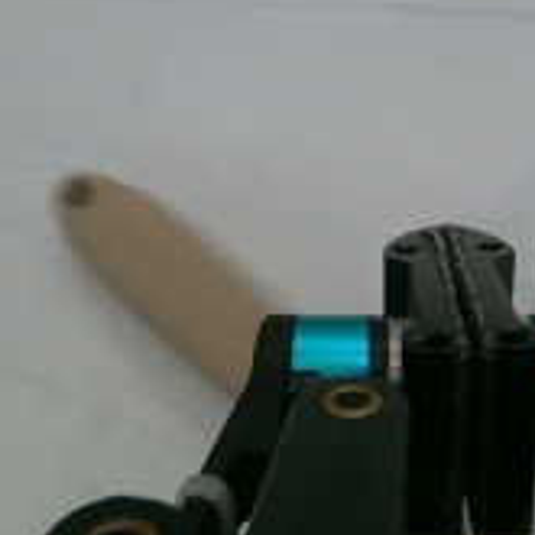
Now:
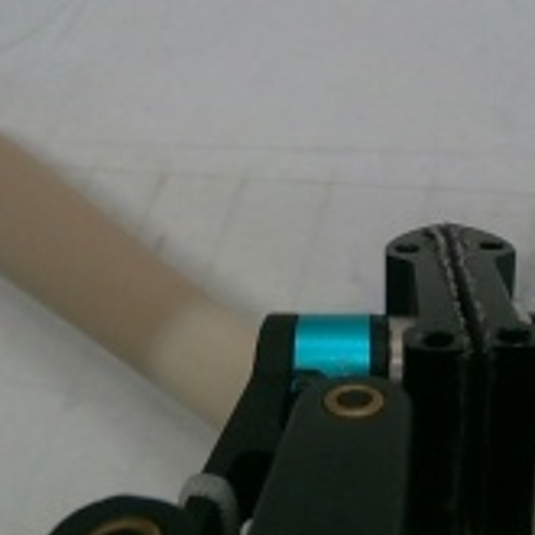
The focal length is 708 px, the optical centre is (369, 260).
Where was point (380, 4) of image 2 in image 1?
[319, 284]
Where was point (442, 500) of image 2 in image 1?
on the gripper
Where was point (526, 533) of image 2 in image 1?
on the gripper
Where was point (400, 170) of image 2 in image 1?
hidden
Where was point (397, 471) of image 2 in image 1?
on the gripper
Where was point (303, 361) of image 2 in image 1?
on the gripper
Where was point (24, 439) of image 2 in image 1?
out of view
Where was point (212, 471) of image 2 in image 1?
on the gripper
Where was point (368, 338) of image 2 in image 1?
on the gripper
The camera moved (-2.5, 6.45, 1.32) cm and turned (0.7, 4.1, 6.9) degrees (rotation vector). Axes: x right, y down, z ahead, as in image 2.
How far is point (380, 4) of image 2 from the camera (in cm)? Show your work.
Same point in image 1: (319, 284)
Lens distortion: small
With the camera's turn undone = (319, 284) rotated by (-0.7, -4.1, -6.9) degrees = (272, 302)
Disparity in y = 302 - 4 = 298 px
Pixels from centre = 302 - 260 = 42 px
Depth = (focal length * move down - pixels from centre * move ahead) / disparity = (708 * 6.45 - 42 * 1.32) / 298 = (4566.6 - 55.44) / 298 = 4511.16 / 298 = 15.1 cm
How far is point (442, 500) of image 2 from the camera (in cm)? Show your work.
Same point in image 1: it moves with the camera, so can't triangulate
Depth ~ 7.7 cm
